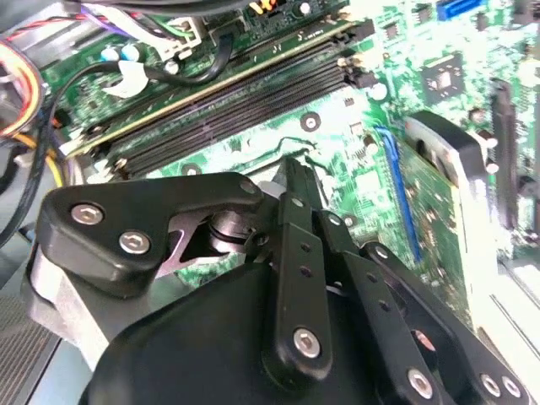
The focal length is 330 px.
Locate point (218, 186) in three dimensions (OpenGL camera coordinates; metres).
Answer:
(-0.016, 0.005, -0.107)

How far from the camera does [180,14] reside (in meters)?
0.11

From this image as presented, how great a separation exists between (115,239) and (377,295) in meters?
0.07

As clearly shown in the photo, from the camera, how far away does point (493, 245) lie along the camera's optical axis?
5.72 inches

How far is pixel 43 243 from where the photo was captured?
0.231 ft

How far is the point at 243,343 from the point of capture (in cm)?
6.5

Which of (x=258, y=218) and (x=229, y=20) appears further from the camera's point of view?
(x=229, y=20)

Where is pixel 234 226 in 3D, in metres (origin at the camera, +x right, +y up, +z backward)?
(-0.012, -0.009, -0.112)

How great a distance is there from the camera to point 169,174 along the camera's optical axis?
7.84 inches

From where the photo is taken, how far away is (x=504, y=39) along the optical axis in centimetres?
16.6

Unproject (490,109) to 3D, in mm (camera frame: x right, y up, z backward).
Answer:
(124, 51, -185)

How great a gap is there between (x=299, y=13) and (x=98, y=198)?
0.415ft

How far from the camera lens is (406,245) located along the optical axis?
0.24 meters

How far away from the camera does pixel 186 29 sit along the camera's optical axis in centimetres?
13.7

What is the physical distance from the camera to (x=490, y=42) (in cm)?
16.7

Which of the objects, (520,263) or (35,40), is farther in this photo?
(520,263)

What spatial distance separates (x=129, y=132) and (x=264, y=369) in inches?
6.03

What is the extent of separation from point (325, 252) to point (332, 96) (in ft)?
0.34

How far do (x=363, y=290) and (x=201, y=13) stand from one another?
9.9cm

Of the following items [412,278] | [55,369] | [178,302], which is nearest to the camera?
[178,302]

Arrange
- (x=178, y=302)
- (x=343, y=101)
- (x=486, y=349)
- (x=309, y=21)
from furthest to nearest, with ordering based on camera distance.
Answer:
(x=343, y=101) > (x=309, y=21) > (x=486, y=349) > (x=178, y=302)

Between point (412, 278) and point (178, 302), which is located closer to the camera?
point (178, 302)

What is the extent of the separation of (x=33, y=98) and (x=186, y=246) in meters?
0.10
